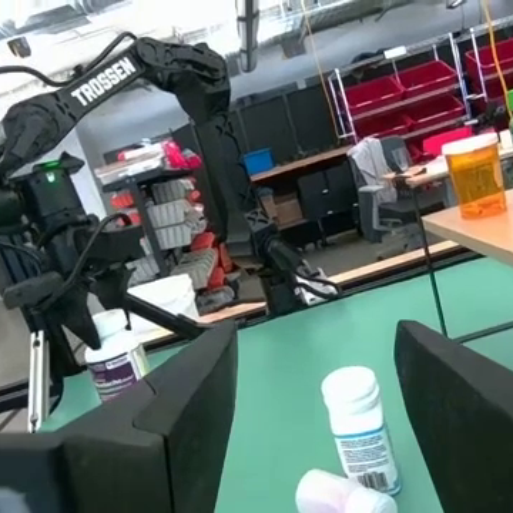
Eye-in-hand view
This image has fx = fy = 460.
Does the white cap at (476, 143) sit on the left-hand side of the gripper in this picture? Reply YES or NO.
NO.
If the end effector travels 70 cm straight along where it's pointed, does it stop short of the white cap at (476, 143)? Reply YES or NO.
NO.
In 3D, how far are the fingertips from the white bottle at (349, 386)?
22.6 cm.
